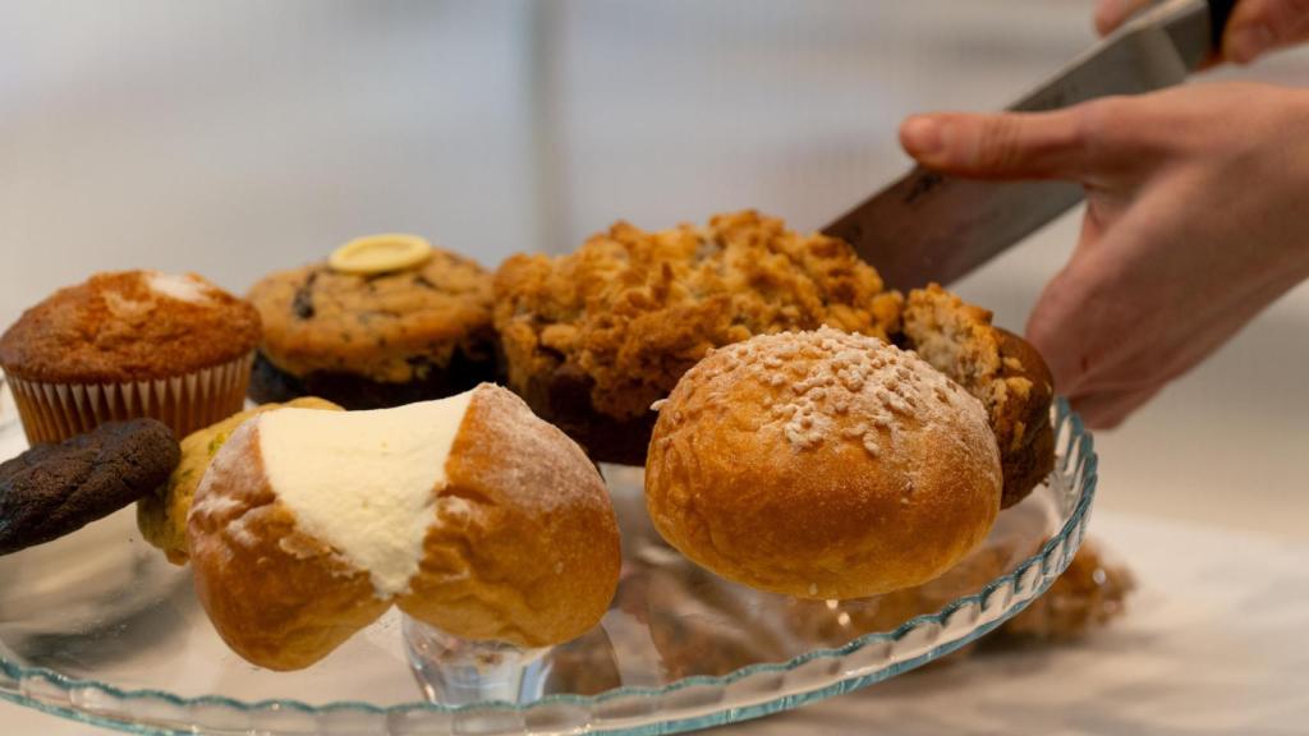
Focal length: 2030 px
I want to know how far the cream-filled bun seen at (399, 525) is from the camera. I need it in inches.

19.3 inches

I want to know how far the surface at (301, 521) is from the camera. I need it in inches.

19.2 inches

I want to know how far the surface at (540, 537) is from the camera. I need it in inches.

19.8 inches

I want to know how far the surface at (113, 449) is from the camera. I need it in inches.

22.3 inches

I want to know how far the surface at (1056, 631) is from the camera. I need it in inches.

27.7 inches

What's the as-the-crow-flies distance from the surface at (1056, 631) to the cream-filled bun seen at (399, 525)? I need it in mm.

297 millimeters

